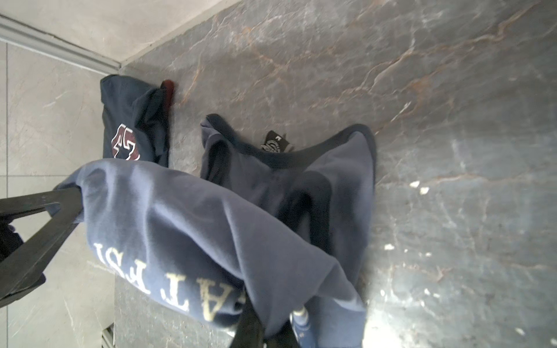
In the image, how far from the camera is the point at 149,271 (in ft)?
0.343

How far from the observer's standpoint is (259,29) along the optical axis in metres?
0.244

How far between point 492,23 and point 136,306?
0.662m

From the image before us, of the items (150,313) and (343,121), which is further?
(150,313)

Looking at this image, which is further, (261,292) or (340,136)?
(340,136)

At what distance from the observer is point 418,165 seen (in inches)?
6.11

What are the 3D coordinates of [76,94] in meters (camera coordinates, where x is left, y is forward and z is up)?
(0.487, 0.494, 0.188)

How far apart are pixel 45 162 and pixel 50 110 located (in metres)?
0.117

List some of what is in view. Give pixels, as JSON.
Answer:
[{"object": "lettered cloth", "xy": [210, 226]}]

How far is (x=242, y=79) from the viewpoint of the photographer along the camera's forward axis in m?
0.260

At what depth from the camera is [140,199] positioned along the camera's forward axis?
0.129 meters

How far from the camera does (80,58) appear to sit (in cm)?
47.9

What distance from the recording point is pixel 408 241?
0.522ft

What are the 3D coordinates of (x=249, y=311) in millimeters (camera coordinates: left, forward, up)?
(7, 69, -46)

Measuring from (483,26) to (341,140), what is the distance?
116 millimetres

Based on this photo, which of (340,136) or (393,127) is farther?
(340,136)

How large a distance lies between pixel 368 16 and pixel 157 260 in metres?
0.240

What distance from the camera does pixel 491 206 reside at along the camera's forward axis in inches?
5.25
